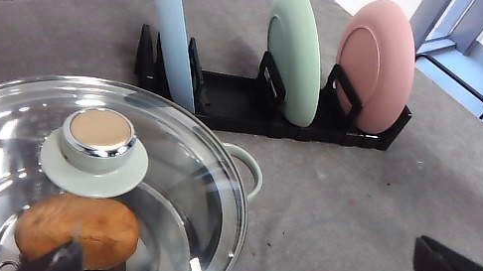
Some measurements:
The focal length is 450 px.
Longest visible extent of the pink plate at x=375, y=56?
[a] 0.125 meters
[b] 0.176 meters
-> b
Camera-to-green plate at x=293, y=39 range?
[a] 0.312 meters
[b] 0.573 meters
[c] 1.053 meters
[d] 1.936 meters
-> b
